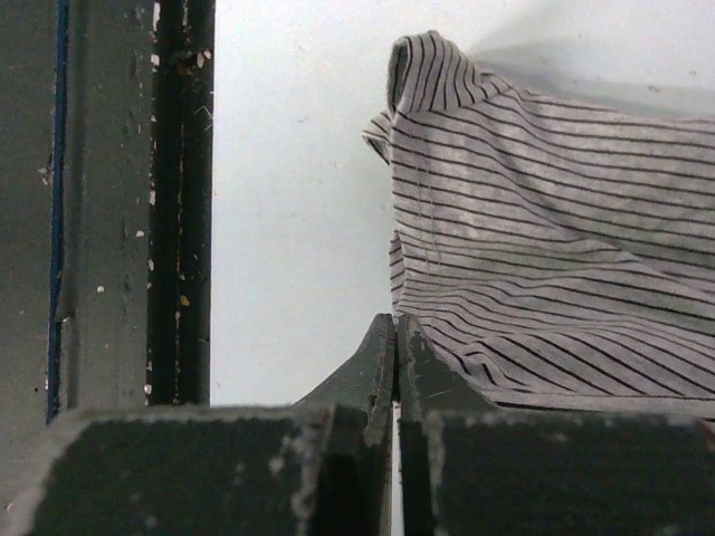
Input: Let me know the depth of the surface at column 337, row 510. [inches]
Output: 1.5 inches
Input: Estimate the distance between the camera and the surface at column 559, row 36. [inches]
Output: 8.6 inches
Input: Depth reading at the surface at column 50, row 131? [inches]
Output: 11.2 inches
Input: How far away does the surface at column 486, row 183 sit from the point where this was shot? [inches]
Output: 8.2 inches
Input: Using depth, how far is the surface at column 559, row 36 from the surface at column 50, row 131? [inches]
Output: 10.9 inches
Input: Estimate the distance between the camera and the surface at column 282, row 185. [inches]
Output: 10.0 inches
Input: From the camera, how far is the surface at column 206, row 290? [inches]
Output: 10.5 inches
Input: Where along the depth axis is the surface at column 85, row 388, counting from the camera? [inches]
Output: 10.9 inches
